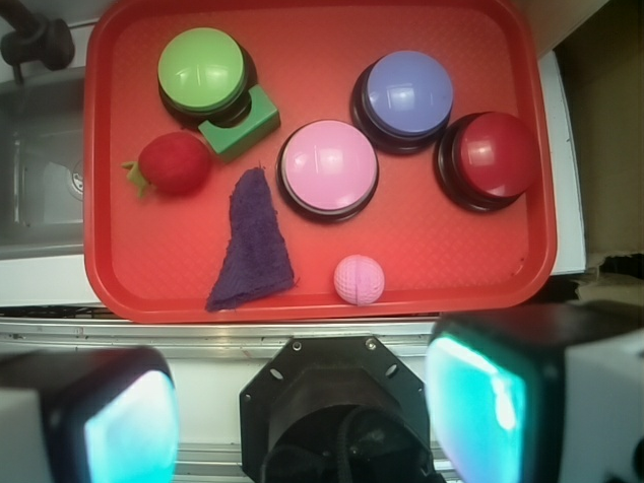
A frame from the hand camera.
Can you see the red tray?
Yes
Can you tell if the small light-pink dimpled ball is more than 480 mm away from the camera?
No
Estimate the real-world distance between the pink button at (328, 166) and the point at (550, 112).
The distance is about 237 mm.
